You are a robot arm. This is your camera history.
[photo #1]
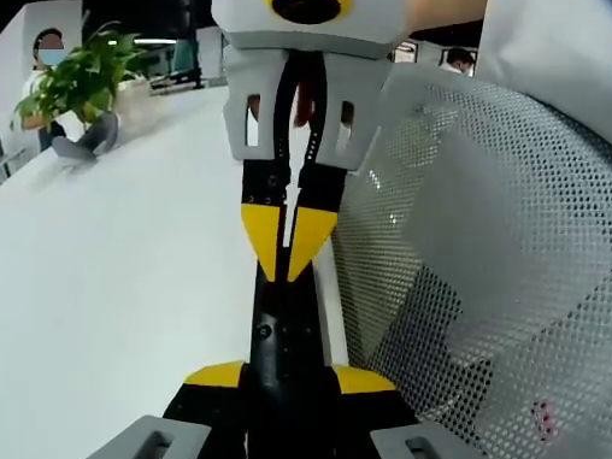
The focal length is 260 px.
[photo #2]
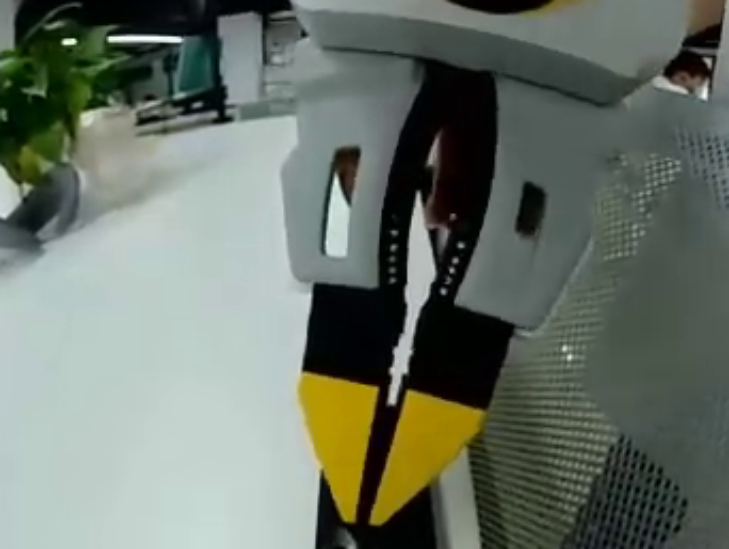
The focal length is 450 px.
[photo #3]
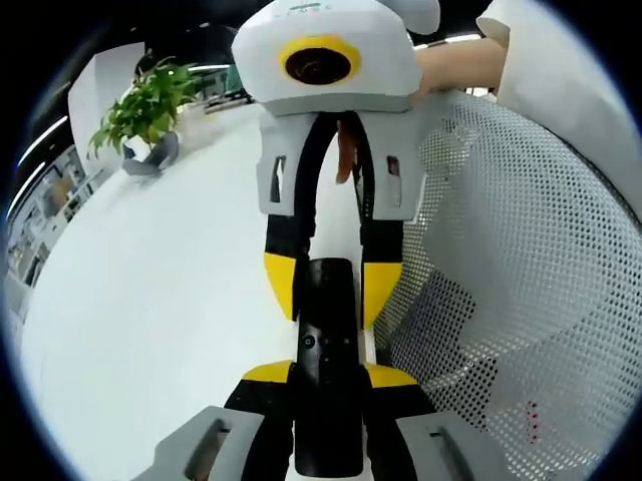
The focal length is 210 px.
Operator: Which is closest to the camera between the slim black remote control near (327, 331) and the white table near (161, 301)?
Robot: the slim black remote control
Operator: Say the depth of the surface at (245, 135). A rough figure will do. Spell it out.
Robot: four hundred sixty-seven millimetres
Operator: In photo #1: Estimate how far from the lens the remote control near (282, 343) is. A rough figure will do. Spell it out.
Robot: one hundred nine millimetres
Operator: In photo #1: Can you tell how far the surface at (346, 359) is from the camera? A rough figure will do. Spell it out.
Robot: one hundred twenty-eight millimetres
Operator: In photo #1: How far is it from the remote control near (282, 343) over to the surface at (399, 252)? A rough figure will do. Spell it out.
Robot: one hundred ten millimetres
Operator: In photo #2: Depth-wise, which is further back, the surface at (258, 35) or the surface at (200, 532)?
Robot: the surface at (258, 35)
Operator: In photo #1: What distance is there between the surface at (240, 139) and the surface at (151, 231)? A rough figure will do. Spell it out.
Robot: one hundred fifty-seven millimetres
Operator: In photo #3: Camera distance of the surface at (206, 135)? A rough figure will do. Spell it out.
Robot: four hundred forty-seven millimetres
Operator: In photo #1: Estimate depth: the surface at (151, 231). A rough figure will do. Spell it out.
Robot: two hundred nine millimetres
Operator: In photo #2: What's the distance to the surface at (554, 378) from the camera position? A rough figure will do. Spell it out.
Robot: one hundred seventy-eight millimetres
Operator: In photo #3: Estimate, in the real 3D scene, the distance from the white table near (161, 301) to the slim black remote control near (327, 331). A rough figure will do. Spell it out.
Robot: one hundred sixty-five millimetres
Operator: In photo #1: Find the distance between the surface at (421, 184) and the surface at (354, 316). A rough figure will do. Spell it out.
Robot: one hundred nine millimetres
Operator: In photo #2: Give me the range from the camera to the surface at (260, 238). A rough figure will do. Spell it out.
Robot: three hundred eighty-six millimetres
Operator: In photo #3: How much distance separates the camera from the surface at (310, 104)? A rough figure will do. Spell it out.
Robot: seventy-eight millimetres
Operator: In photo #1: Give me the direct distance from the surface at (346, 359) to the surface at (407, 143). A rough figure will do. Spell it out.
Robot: one hundred sixty-eight millimetres
